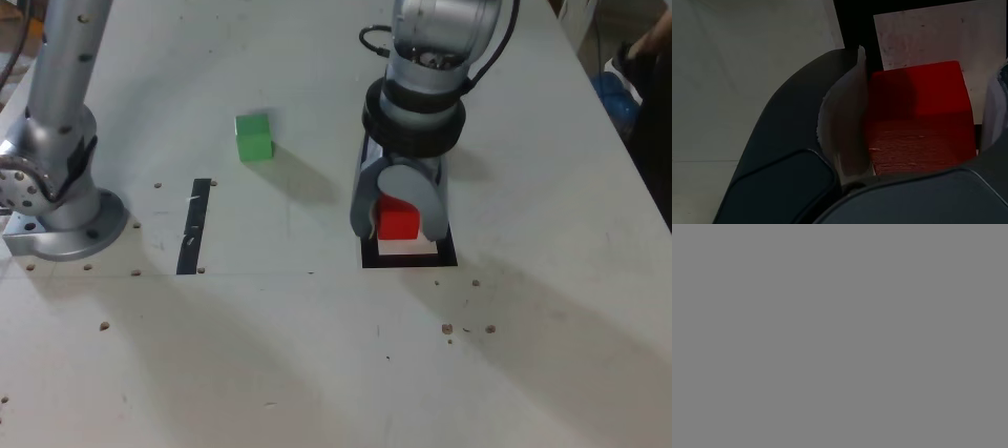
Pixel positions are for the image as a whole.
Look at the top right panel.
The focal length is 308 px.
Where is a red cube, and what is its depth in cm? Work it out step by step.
Position in the image: (920, 120)
Edge pixels: (865, 126), (971, 111)
Span in pixels = sqrt((971 - 865)^2 + (126 - 111)^2) = 107 px
Real span: about 3.9 cm
Distance from the camera = focal length * real span / span in pixels = 308 * 3.9 / 107 = 11.2 cm
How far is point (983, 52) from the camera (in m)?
0.151
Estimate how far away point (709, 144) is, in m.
0.220
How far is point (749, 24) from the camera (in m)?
0.166
